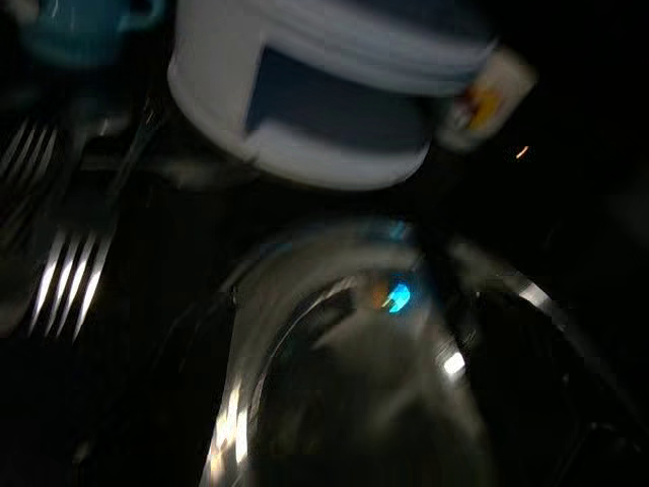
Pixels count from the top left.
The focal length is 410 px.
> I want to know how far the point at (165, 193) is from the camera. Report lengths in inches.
Maybe 10.3 in.
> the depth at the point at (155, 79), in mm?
Roughly 332 mm.
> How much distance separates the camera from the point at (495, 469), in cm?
Somewhere near 9.8 cm.
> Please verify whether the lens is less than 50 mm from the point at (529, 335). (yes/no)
no
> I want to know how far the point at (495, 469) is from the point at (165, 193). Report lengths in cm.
~23.2 cm
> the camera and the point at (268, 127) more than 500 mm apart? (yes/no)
no
